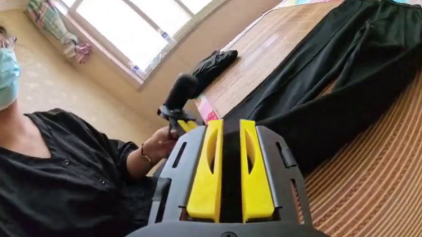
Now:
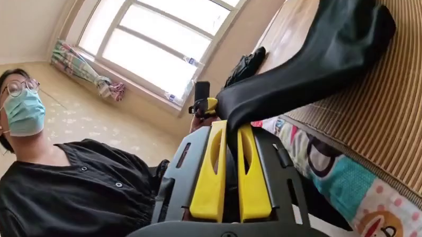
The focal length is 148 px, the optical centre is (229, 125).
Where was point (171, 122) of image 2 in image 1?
[130, 94]
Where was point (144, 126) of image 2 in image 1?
[102, 94]
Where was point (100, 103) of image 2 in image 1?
[63, 63]
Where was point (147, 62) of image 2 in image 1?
[119, 26]
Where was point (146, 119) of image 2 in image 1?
[106, 87]
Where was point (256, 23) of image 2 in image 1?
[241, 15]
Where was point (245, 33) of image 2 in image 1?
[227, 22]
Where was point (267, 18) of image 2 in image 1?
[253, 14]
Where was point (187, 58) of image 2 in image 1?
[161, 31]
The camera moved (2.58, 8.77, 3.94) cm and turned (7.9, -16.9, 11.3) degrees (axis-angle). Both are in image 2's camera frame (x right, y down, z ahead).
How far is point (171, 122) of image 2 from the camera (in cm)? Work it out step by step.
Match in image 1: (130, 94)
Lens distortion: too large to triangulate
Estimated depth: about 168.9 cm
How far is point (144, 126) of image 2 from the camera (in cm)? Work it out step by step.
Match in image 1: (102, 94)
Lens distortion: too large to triangulate
Estimated depth: about 154.7 cm
